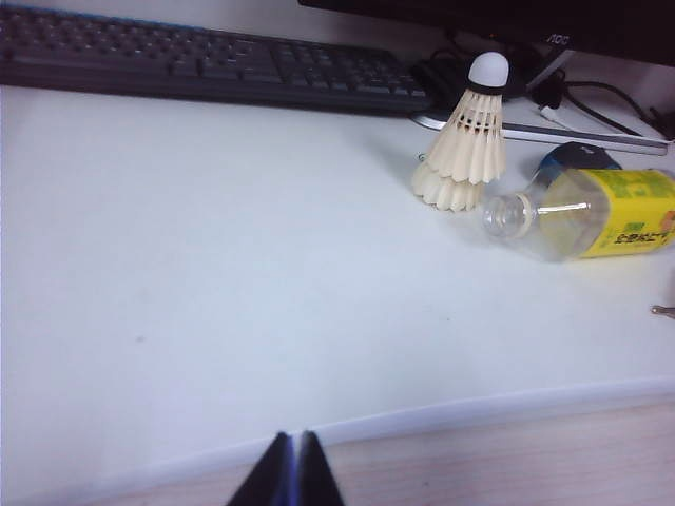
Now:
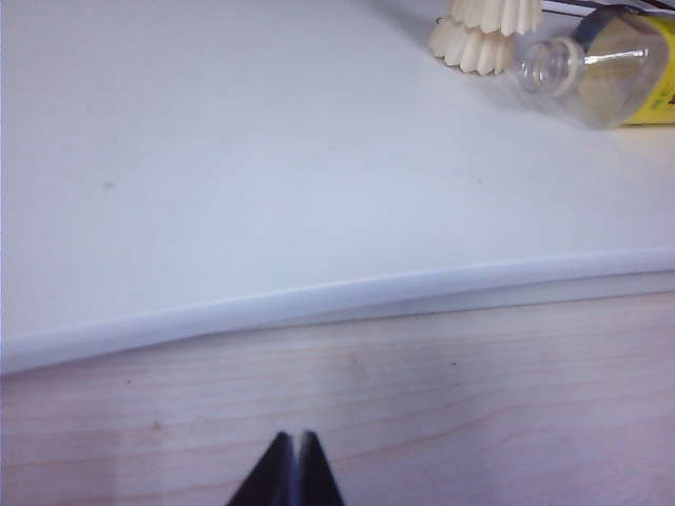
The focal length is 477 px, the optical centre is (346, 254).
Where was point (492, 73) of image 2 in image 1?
[464, 209]
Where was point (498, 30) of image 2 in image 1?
[467, 179]
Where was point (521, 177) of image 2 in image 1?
[484, 313]
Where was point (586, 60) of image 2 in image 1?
[539, 211]
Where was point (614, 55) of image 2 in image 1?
[562, 207]
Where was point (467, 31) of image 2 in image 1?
[442, 178]
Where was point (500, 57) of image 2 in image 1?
[470, 198]
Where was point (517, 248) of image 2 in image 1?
[477, 385]
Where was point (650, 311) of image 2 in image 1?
[606, 428]
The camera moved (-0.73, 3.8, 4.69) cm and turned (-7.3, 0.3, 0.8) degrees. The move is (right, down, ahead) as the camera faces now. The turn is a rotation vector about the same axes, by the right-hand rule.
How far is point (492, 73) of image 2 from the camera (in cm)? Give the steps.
In image 1: (464, 209)
Lens distortion: small
Corrected for the turn = (464, 209) rotated by (7.3, -0.3, -0.8) degrees = (463, 145)
Parallax in y = 145 - 73 = 72 px
Pixels from centre = 145 - 254 = -109 px
Depth = (focal length * move down - pixels from centre * move ahead) / parallax = (477 * 3.8 - (-109) * 4.69) / 72 = (1812.6 - (-511.21)) / 72 = 2323.81 / 72 = 32.3 cm
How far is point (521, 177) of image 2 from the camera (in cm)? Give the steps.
In image 1: (484, 313)
Lens distortion: small
Corrected for the turn = (484, 313) rotated by (7.3, -0.3, -0.8) degrees = (481, 250)
Parallax in y = 250 - 177 = 73 px
Pixels from centre = 250 - 254 = -4 px
Depth = (focal length * move down - pixels from centre * move ahead) / parallax = (477 * 3.8 - (-4) * 4.69) / 73 = (1812.6 - (-18.76)) / 73 = 1831.36 / 73 = 25.1 cm
